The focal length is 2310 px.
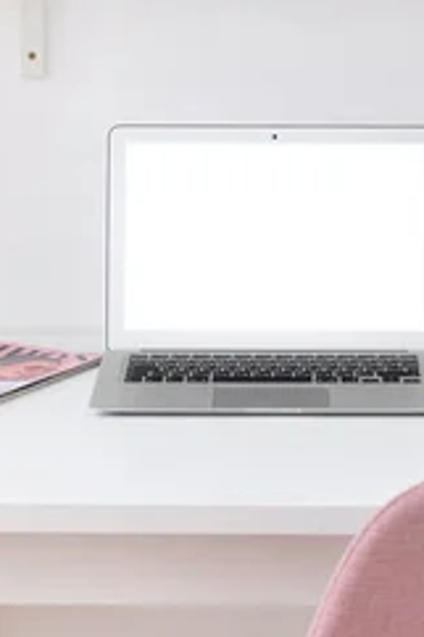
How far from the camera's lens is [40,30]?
2.48 m

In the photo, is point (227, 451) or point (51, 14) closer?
point (227, 451)

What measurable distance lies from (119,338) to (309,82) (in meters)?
0.35

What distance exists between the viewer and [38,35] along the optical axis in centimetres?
248

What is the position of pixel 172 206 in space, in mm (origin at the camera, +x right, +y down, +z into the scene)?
(-41, -116, 2407)

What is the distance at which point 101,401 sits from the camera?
2.21 meters

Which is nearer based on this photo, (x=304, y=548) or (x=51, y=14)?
(x=304, y=548)

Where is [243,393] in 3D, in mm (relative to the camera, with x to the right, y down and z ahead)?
(31, 72, 2234)

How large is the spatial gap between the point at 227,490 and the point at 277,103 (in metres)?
0.66

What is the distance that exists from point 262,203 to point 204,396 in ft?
0.86

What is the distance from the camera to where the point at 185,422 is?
218 cm

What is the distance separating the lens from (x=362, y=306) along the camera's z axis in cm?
239

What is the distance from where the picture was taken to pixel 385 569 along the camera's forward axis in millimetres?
1580

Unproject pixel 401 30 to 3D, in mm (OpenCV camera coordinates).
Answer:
(202, -308, 2459)

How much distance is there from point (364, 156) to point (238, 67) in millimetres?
186

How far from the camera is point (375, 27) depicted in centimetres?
246

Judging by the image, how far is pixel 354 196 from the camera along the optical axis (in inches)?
94.2

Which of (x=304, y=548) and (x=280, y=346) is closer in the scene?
(x=304, y=548)

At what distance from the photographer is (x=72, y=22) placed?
2482mm

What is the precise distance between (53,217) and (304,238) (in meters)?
0.30

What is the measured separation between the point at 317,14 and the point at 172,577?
740 millimetres
